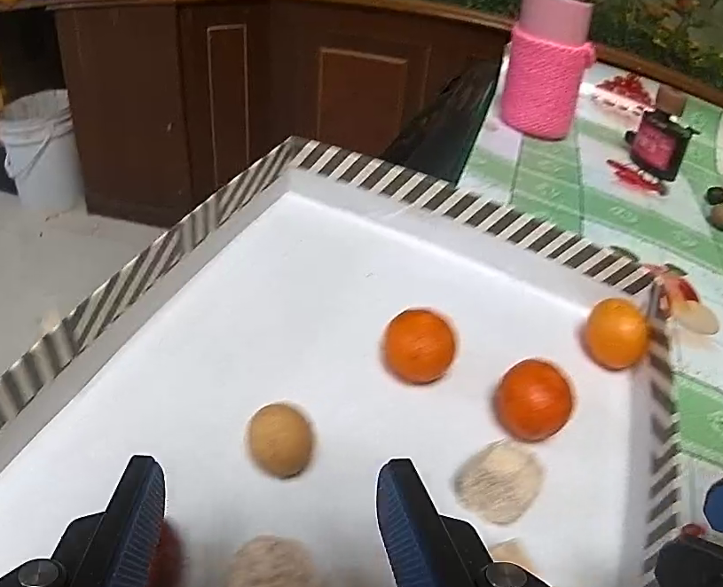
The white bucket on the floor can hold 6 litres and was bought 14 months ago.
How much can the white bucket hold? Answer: 6 litres
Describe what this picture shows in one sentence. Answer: A white tray with striped edges holds several orange and tan round items, with dark gripper fingers in front and a patterned tablecloth and brown cabinets behind.
The spot at pixel (202, 447) — depth? In cm, please. Format: JSON Answer: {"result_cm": 18.3}
please estimate depth for the pink-sleeved bottle near (548, 48)
In cm, please. Format: JSON Answer: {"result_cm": 45.2}
distance camera the point near (659, 147)
In cm, please. Format: JSON Answer: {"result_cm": 48.1}
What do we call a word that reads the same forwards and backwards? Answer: It is called a palindrome.
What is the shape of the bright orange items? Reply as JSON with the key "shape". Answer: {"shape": "round"}
